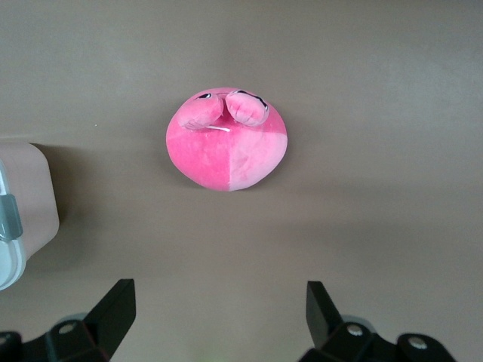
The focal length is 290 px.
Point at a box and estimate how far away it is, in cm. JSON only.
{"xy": [26, 196], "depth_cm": 42.3}
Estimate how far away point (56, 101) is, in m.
0.491
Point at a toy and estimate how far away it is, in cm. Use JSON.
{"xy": [229, 143], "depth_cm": 39.1}
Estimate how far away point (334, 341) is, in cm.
10.1
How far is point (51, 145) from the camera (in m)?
0.508
